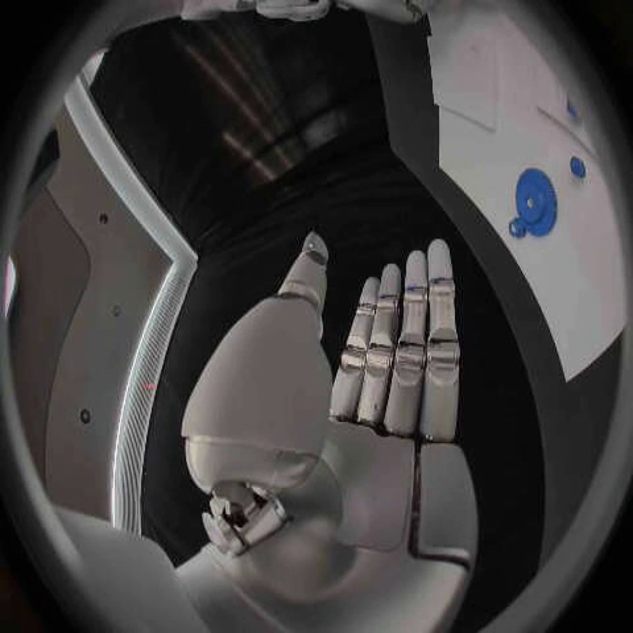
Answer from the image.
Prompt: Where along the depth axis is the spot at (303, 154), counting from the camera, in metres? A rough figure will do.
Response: The spot at (303, 154) sits about 1.09m away.

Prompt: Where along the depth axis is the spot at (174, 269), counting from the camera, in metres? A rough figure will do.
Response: The spot at (174, 269) sits about 1.59m away.

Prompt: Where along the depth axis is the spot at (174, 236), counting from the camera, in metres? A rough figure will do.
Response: The spot at (174, 236) sits about 1.63m away.

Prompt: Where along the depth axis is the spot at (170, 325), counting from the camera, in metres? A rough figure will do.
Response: The spot at (170, 325) sits about 1.45m away.

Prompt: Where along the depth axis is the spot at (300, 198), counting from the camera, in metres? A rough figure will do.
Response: The spot at (300, 198) sits about 1.28m away.

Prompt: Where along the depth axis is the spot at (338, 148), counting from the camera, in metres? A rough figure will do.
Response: The spot at (338, 148) sits about 1.03m away.

